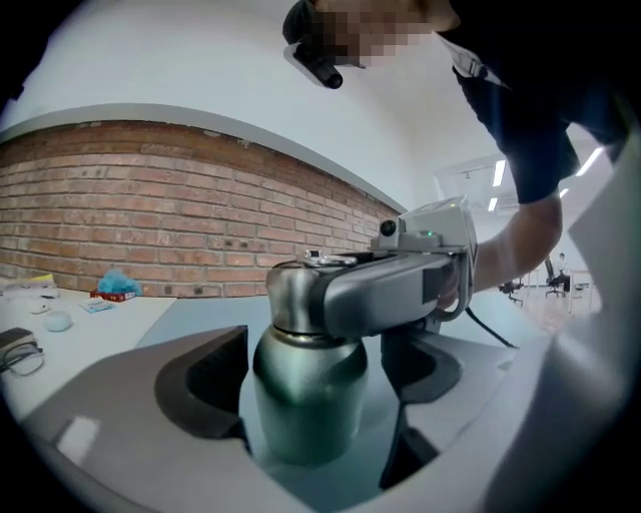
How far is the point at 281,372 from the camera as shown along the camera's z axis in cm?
7.9

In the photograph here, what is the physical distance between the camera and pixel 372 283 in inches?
1.98

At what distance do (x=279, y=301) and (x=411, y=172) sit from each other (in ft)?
6.13

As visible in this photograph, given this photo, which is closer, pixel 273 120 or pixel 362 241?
pixel 273 120

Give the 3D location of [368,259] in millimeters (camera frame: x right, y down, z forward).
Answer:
(44, 1, 141)

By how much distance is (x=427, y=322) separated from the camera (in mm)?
99

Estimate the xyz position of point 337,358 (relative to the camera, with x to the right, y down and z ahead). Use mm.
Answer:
(9, 61, 82)

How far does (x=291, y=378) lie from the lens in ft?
0.25

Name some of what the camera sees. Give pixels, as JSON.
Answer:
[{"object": "green bottle", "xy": [306, 401]}]

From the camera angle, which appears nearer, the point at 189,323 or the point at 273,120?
the point at 189,323

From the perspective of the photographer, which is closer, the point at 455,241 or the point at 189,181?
the point at 455,241

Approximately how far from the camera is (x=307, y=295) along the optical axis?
0.07 metres

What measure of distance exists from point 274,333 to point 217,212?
21.55 inches

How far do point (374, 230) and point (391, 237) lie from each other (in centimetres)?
99.8

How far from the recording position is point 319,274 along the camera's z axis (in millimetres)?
67

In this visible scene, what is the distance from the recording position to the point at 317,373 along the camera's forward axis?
7.7 centimetres

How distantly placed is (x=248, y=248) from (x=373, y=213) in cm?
88.7

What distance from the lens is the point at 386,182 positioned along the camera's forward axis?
965 mm
